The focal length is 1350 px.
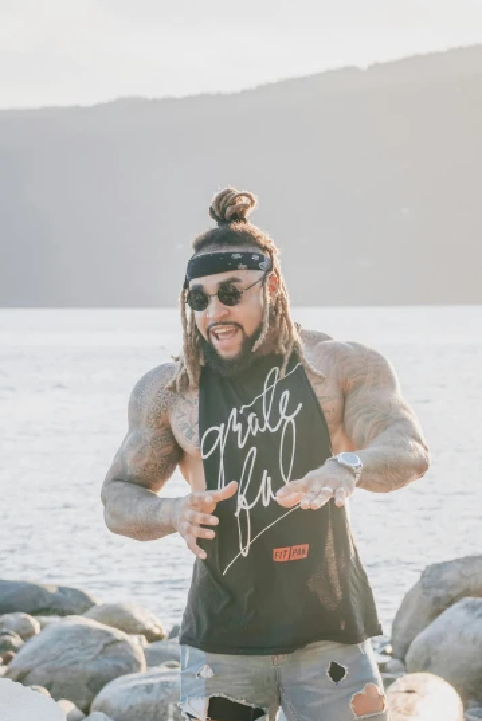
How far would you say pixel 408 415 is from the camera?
16.8 ft

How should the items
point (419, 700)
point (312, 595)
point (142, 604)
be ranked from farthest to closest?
point (142, 604) → point (419, 700) → point (312, 595)

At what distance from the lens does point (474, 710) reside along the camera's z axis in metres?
10.5

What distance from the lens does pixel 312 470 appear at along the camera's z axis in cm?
482

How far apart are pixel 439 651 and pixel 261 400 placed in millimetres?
6694

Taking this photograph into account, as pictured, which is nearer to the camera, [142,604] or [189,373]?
[189,373]

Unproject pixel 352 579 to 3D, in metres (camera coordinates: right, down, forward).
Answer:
(0.41, 0.81, 4.97)

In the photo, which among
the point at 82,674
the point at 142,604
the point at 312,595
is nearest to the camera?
the point at 312,595

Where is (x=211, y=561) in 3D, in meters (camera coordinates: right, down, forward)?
(-0.11, 0.74, 4.96)

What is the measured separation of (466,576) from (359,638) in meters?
8.86

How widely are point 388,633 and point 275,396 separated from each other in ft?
35.9

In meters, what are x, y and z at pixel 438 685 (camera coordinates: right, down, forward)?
(1.27, 2.09, 8.62)

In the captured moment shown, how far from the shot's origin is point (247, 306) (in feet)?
16.9

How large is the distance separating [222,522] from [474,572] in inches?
353

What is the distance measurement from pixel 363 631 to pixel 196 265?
4.96ft

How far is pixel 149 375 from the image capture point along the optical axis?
5453 mm

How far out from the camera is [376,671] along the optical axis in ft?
16.2

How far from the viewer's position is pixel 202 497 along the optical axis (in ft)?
15.5

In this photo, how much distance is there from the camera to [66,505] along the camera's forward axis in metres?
29.3

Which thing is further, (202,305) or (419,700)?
(419,700)

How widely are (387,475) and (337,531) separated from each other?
33 centimetres

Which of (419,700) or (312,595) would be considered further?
(419,700)

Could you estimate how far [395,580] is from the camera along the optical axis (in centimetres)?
1962
